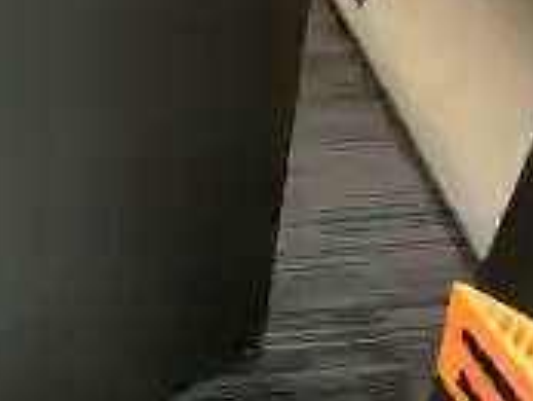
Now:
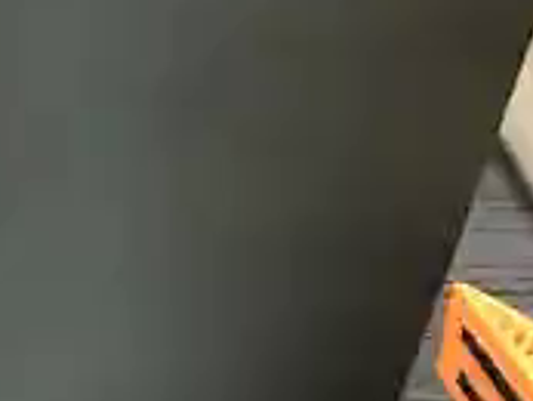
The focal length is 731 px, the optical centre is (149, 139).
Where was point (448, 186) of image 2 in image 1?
[267, 88]
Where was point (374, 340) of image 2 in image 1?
[228, 235]
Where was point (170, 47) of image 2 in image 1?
out of view
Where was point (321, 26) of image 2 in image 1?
out of view
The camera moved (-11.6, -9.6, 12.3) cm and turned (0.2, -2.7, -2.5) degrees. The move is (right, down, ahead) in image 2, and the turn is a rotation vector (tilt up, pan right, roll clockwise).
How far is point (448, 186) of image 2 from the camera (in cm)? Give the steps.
In image 1: (267, 88)
Lens distortion: small
Without the rotation = (267, 88) rotated by (-0.2, 2.7, 2.5) degrees = (305, 96)
Parallax in x = 305 - 448 = -143 px
Pixels from centre = 305 - 149 = 156 px
Depth = (focal length · move right - pixels from centre · move ahead) / parallax = (731 · (-11.6) - 156 · 12.3) / (-143) = (-8479.6 - 1918.8) / (-143) = -10398.4 / (-143) = 72.7 cm
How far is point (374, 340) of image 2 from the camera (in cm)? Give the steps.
In image 1: (228, 235)
Lens distortion: small
Without the rotation = (228, 235) rotated by (-0.2, 2.7, 2.5) degrees = (259, 242)
Parallax in x = 259 - 374 = -115 px
Pixels from centre = 259 - 149 = 110 px
Depth = (focal length · move right - pixels from centre · move ahead) / parallax = (731 · (-11.6) - 110 · 12.3) / (-115) = (-8479.6 - 1353) / (-115) = -9832.6 / (-115) = 85.5 cm
